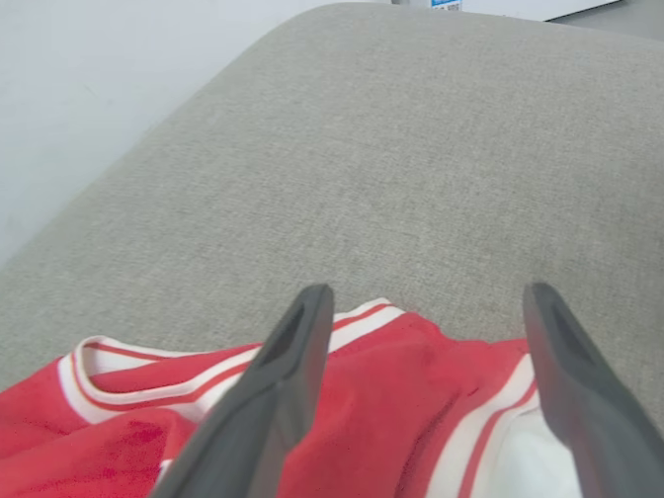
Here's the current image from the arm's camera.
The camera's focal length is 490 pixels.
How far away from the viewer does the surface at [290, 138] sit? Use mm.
359 mm
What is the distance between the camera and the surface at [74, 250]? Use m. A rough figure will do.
0.34 m
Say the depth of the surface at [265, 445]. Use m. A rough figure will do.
0.07 m
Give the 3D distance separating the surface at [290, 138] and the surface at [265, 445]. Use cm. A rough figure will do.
31 cm
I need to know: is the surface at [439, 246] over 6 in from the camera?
Yes
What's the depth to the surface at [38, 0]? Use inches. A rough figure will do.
20 in
